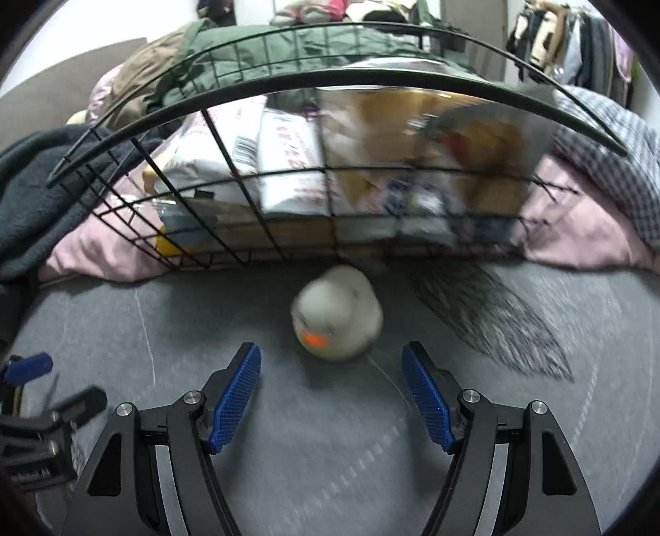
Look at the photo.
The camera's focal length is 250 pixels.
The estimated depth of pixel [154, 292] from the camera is 0.168 m.
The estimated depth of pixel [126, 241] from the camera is 0.169 m.
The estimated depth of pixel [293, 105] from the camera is 0.341 m.
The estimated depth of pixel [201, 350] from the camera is 0.137 m.
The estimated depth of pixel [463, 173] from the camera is 0.080 m.
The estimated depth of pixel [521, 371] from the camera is 0.110 m.
